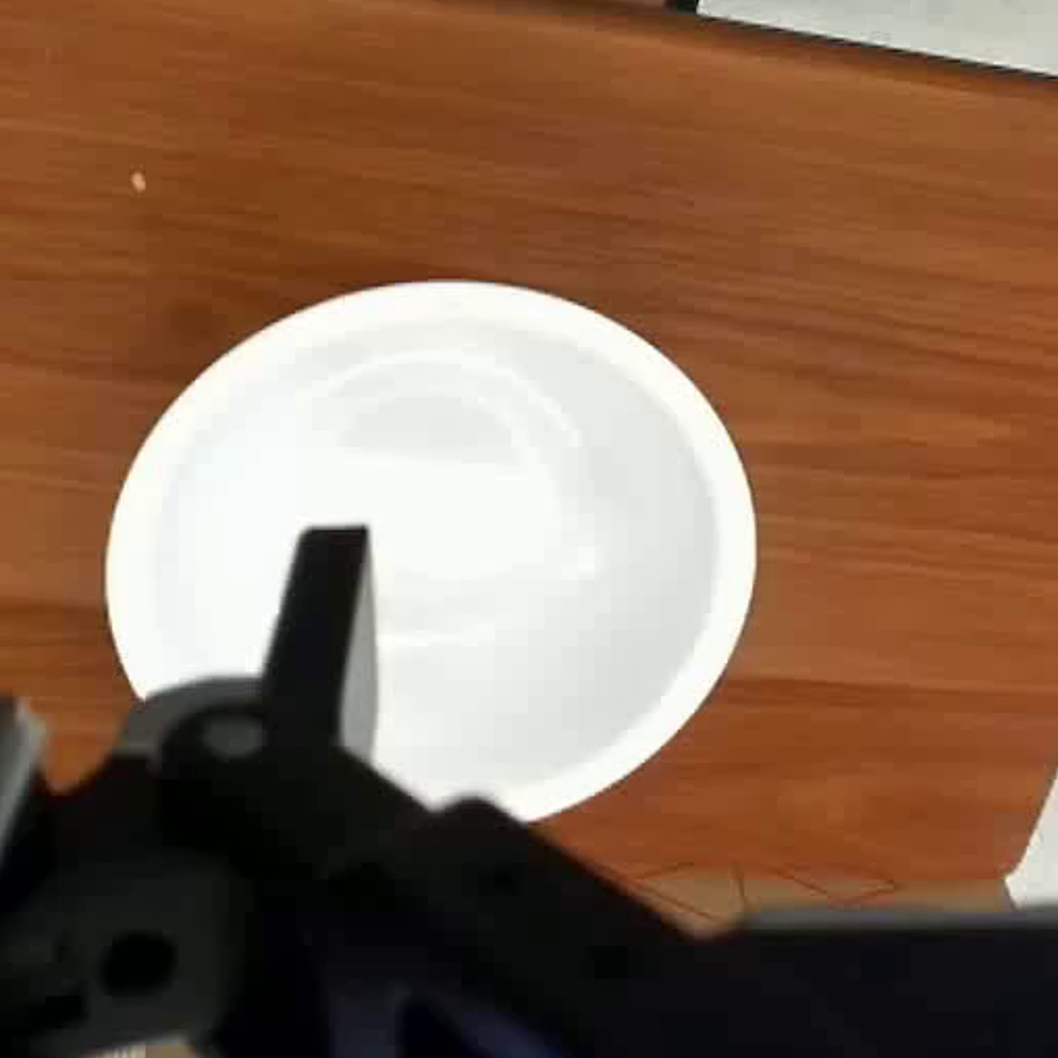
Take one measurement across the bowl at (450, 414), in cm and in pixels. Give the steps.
Real size: about 19.7 cm
Opposite edges: (156, 424), (737, 639)
Size in pixels = sqrt((737 - 156)^2 + (639 - 424)^2) = 620 px
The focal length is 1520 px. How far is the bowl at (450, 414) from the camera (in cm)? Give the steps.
Depth = focal length * real size / size in pixels = 1520 * 19.7 / 620 = 48.3 cm
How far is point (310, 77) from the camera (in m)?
0.481
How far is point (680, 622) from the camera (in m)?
0.505
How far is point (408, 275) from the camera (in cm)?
51.3
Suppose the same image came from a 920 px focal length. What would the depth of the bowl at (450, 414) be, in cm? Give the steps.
Depth = focal length * real size / size in pixels = 920 * 19.7 / 620 = 29.2 cm
